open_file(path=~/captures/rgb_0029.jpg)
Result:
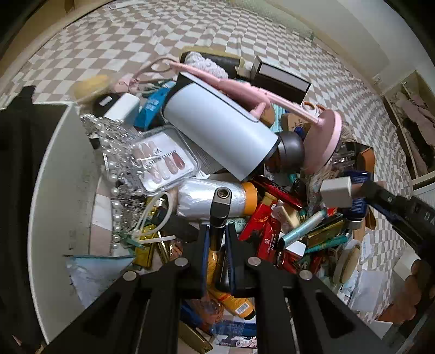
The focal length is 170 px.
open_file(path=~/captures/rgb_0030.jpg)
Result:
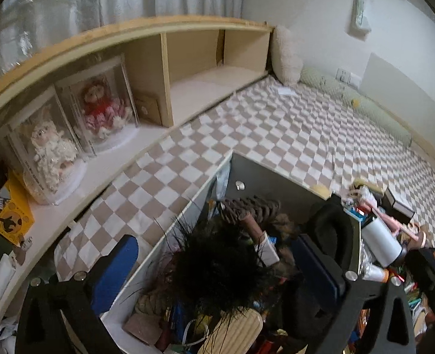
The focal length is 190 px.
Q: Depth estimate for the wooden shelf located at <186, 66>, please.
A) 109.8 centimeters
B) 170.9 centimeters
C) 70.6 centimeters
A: C
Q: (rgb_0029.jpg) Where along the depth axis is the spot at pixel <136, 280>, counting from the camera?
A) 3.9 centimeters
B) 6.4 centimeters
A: B
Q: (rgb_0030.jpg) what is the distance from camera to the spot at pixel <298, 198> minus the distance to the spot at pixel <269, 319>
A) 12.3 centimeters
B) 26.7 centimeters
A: A
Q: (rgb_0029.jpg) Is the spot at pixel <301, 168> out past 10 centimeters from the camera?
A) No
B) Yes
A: B
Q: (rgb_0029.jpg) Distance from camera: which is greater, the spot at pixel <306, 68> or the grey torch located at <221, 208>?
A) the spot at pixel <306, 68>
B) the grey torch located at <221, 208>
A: A
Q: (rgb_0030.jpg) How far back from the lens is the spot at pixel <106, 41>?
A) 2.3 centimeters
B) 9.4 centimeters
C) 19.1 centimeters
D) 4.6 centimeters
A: C
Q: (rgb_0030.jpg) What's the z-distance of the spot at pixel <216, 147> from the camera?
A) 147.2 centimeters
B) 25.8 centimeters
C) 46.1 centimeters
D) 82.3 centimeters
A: C
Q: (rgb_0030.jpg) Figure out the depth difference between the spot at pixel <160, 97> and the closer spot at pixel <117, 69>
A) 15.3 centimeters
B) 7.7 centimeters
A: B
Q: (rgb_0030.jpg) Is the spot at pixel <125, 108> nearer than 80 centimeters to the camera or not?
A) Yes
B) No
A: A
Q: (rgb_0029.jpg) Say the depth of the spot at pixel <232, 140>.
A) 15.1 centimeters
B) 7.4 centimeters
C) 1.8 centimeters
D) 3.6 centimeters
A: A
